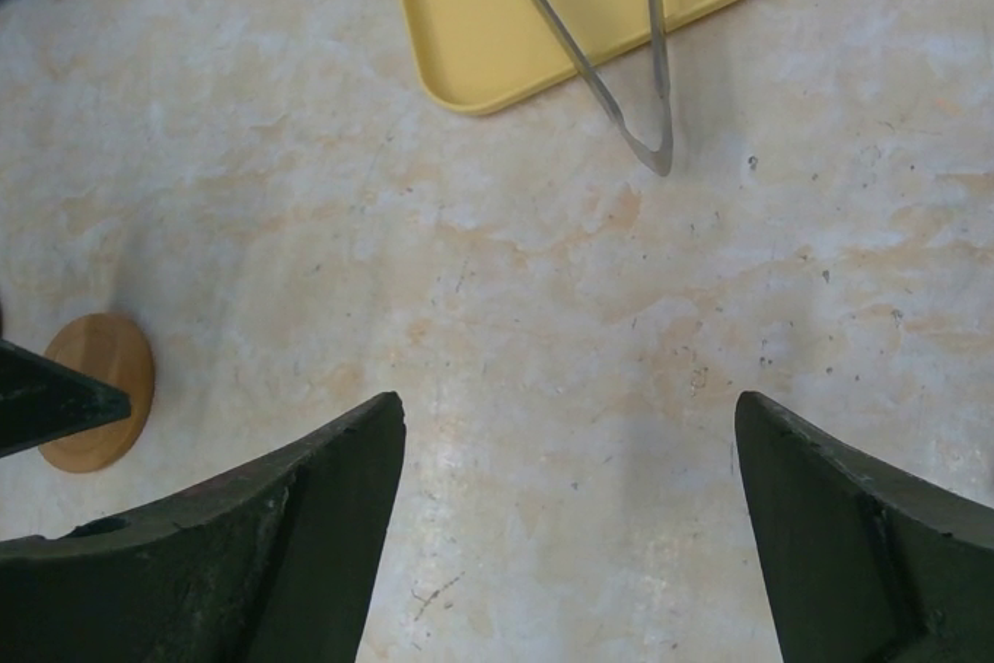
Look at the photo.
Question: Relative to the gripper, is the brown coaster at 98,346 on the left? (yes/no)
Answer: yes

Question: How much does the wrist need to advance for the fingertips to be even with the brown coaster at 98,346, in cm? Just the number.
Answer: 13.7

